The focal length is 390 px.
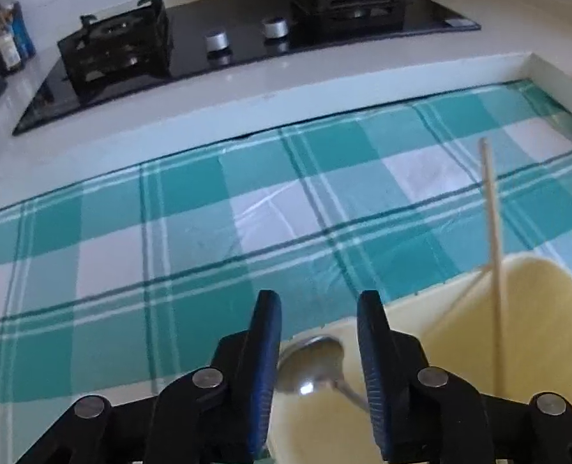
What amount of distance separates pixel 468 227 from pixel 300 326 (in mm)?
181

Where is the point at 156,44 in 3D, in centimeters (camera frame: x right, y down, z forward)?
(-21.7, -30.1, 56.8)

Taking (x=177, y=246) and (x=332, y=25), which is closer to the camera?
(x=177, y=246)

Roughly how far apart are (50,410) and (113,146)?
0.30m

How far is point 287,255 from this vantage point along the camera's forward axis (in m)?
0.35

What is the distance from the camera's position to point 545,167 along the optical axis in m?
0.38

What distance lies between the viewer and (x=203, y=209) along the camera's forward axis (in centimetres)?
39.5

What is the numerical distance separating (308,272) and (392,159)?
17.1cm

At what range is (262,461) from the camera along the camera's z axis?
233mm

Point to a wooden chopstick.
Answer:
(493,240)

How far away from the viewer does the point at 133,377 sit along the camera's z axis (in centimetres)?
28.3

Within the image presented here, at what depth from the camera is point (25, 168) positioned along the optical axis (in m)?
0.41

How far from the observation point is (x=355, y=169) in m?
0.41

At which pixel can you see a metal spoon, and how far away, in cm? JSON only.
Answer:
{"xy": [313, 371], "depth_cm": 16.0}

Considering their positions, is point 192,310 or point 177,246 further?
point 177,246

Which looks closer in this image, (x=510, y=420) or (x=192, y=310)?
(x=510, y=420)

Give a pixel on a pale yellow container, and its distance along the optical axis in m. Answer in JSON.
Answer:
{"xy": [562, 342], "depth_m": 0.161}

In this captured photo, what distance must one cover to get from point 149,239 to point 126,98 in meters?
0.22

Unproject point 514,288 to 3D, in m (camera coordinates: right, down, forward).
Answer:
(0.116, 0.031, 0.176)

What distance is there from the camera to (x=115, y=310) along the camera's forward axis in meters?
0.33
